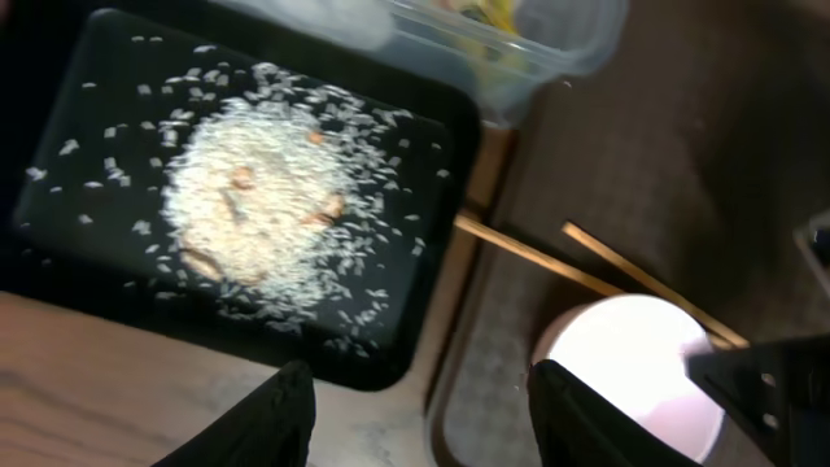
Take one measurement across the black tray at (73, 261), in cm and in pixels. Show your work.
Real span ≈ 26.1 cm
Opposite edges: (47, 129), (446, 243)
Apparent span = √((446 - 47)² + (243 - 129)²) = 415 px
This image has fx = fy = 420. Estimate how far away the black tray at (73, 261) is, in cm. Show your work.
Depth = focal length · real span / apparent span = 420 · 26.1 / 415 = 26.4 cm
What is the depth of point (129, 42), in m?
0.268
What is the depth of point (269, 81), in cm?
27.8
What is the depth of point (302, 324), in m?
0.277
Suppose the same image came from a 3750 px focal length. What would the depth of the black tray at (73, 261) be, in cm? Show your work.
Depth = focal length · real span / apparent span = 3750 · 26.1 / 415 = 235.8 cm
